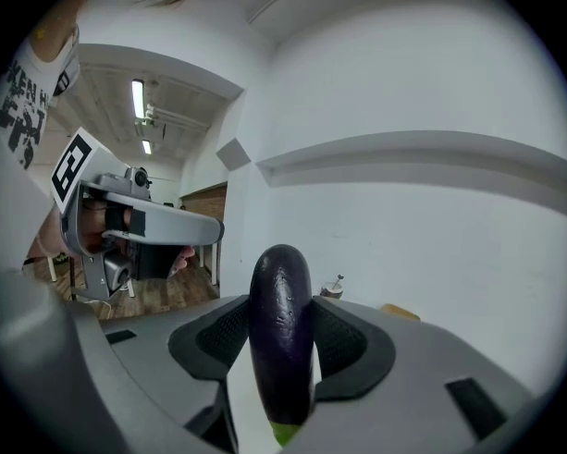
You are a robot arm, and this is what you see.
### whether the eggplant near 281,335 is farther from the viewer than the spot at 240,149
no

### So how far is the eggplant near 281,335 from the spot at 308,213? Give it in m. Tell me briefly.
Taking depth into account, the eggplant near 281,335 and the spot at 308,213 are 0.834 metres apart.

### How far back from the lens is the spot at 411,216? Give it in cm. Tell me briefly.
The z-distance from the camera to the spot at 411,216 is 49.3 centimetres.

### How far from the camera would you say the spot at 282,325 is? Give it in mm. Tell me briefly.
The estimated depth of the spot at 282,325 from the camera is 78 millimetres.

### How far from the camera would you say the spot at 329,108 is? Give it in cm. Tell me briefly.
The camera sees the spot at 329,108 at a depth of 60.3 centimetres.

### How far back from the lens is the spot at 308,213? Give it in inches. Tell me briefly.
From where the picture was taken, the spot at 308,213 is about 34.6 inches away.

